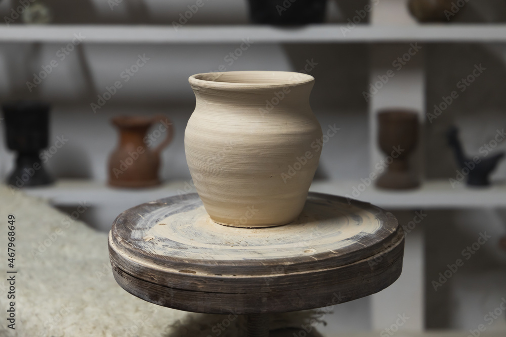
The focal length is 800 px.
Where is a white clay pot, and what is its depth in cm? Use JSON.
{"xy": [253, 145], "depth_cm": 90.7}
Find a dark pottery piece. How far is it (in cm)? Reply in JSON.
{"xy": [402, 140], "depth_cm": 135.1}
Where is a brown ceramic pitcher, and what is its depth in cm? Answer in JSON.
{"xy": [138, 151], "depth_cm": 143.2}
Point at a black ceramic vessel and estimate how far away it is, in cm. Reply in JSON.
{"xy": [472, 164], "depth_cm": 140.7}
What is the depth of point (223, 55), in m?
1.486
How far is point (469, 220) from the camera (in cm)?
153.1
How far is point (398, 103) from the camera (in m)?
1.372
